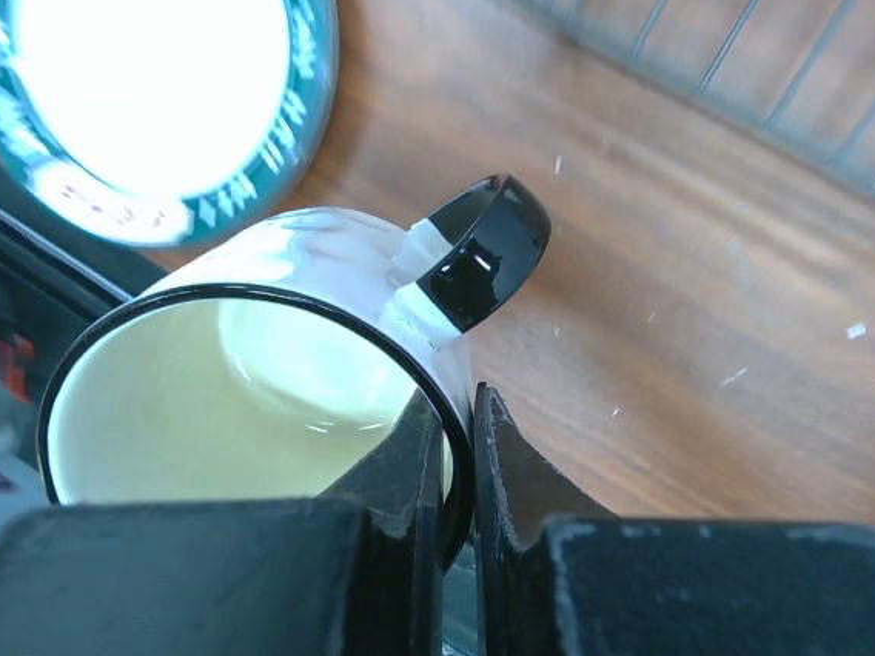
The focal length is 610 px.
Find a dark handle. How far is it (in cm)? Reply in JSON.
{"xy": [495, 224], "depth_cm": 11.4}
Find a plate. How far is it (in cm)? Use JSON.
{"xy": [153, 83], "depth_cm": 30.2}
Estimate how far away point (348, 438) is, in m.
0.181
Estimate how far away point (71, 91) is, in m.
0.309
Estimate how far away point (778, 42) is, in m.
0.249
